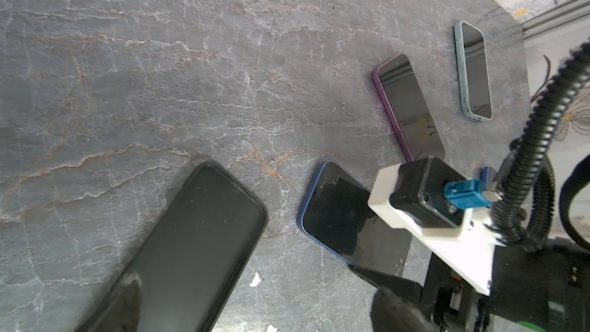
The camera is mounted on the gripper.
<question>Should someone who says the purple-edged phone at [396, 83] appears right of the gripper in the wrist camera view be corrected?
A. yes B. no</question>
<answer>B.</answer>
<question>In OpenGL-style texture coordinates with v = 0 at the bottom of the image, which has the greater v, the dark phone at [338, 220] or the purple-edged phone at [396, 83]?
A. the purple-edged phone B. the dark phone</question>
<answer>A.</answer>
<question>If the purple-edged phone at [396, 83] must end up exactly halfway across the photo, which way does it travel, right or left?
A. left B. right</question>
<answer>A.</answer>
